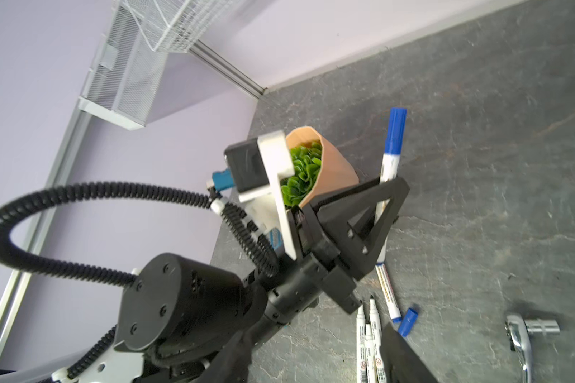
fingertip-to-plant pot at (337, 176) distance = 29 centimetres
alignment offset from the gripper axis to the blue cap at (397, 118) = right: 7 centimetres, up: 6 centimetres
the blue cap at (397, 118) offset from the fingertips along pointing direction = 14 centimetres
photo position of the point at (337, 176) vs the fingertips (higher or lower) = higher
